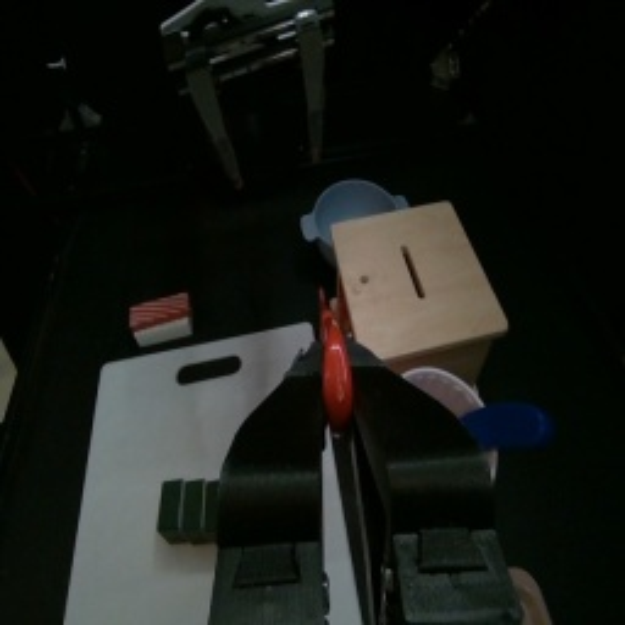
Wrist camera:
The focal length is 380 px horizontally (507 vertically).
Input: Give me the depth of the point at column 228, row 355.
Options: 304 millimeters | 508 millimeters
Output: 508 millimeters
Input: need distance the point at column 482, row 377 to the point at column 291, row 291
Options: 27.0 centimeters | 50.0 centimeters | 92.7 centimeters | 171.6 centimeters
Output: 27.0 centimeters
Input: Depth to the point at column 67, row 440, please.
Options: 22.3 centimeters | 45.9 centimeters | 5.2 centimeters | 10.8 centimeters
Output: 45.9 centimeters
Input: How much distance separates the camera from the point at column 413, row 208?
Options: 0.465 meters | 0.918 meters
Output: 0.465 meters
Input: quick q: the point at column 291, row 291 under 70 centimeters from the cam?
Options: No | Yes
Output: Yes
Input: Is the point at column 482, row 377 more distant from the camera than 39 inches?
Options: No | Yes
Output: No
